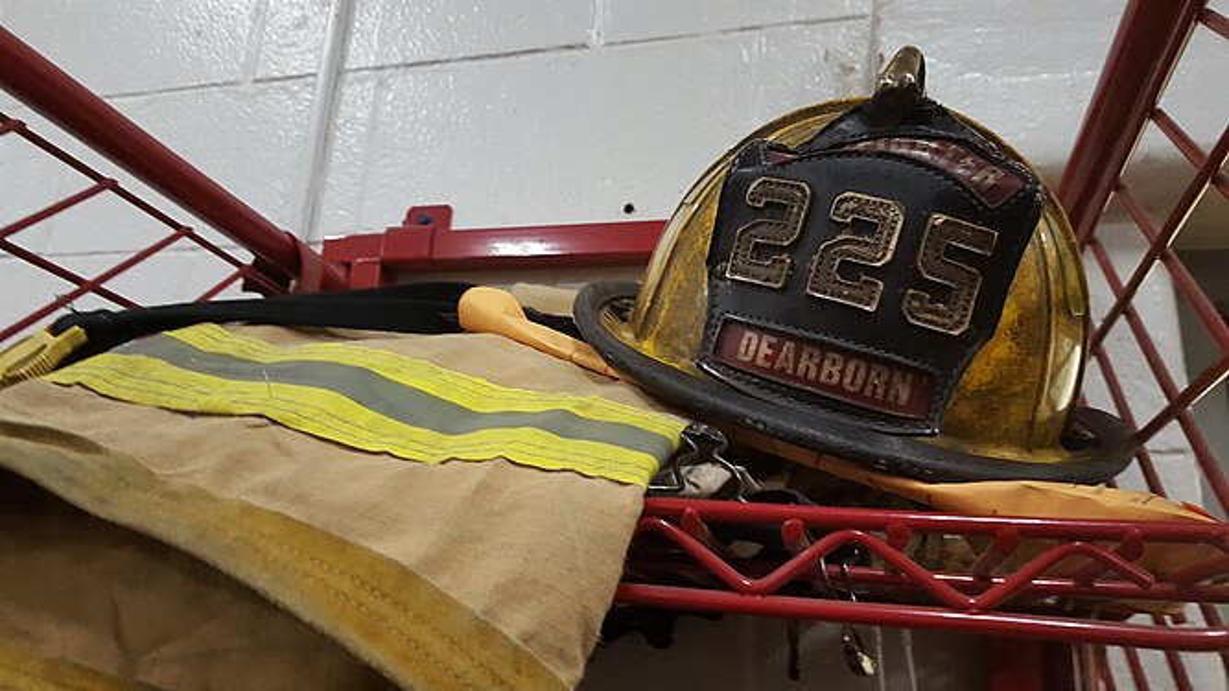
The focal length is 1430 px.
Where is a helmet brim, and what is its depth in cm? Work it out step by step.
Location: (839, 430)
Edges: (585, 336), (1115, 474)
Apparent size = sqrt((1115 - 585)^2 + (474 - 336)^2) = 548 px
Real size: about 28.1 cm
Depth = focal length * real size / apparent size = 1430 * 28.1 / 548 = 73.3 cm
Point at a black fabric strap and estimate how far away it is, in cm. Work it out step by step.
Location: (282, 312)
Edges: (50, 330), (573, 327)
Apparent size = sqrt((573 - 50)^2 + (330 - 327)^2) = 523 px
Real size: about 32.7 cm
Depth = focal length * real size / apparent size = 1430 * 32.7 / 523 = 89.4 cm
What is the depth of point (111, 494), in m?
0.603
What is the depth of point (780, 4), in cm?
120.2
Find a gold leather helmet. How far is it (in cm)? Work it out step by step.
Location: (874, 297)
Edges: (586, 286), (1084, 352)
Apparent size = sqrt((1084 - 586)^2 + (352 - 286)^2) = 502 px
Real size: about 26.2 cm
Depth = focal length * real size / apparent size = 1430 * 26.2 / 502 = 74.6 cm
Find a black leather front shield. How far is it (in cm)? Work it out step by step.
Location: (861, 275)
Edges: (702, 345), (1038, 194)
Apparent size = sqrt((1038 - 702)^2 + (345 - 194)^2) = 368 px
Real size: about 19.0 cm
Depth = focal length * real size / apparent size = 1430 * 19.0 / 368 = 73.8 cm
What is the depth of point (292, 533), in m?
0.593
